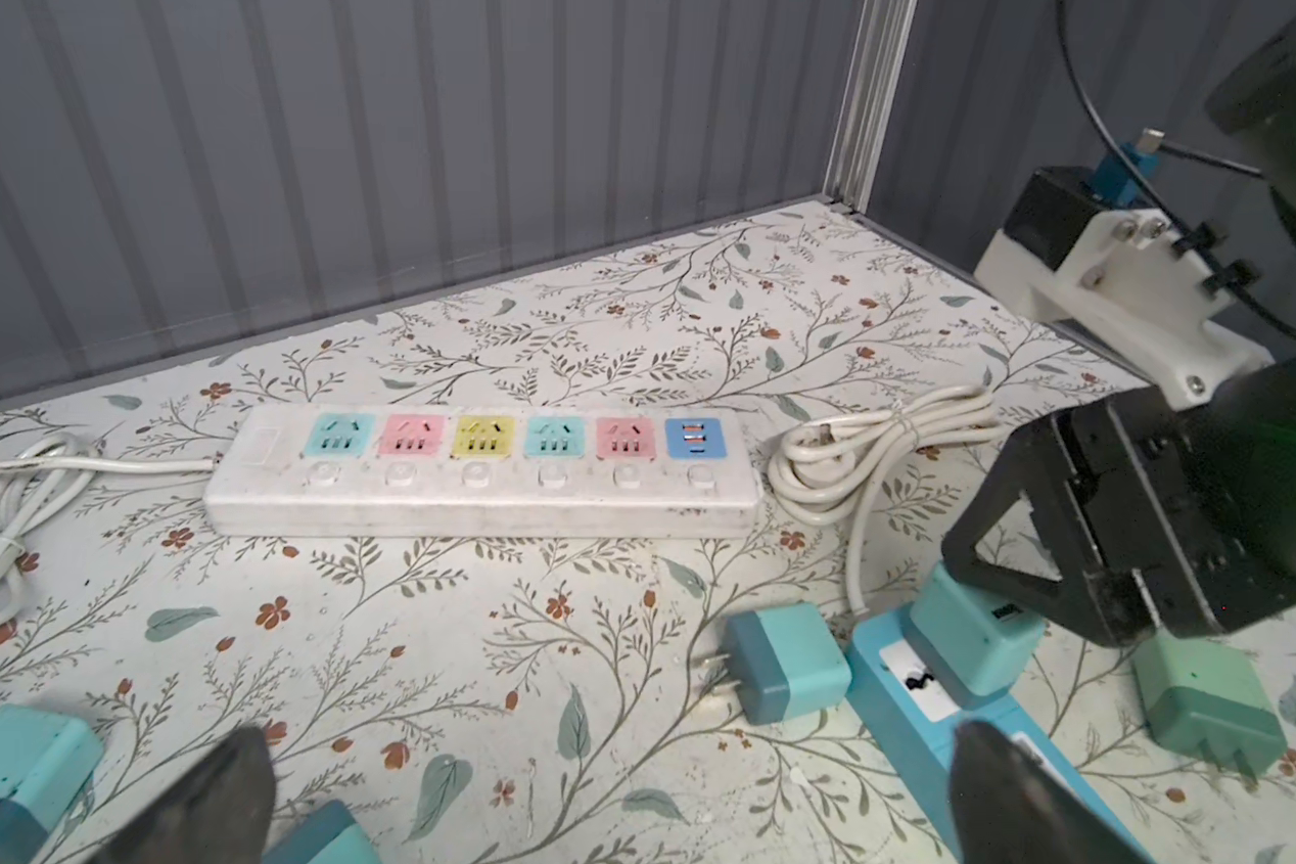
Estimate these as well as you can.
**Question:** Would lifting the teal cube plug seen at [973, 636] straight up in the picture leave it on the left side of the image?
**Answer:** no

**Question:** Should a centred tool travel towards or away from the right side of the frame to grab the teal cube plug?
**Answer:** towards

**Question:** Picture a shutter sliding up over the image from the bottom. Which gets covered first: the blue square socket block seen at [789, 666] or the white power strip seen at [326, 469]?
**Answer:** the blue square socket block

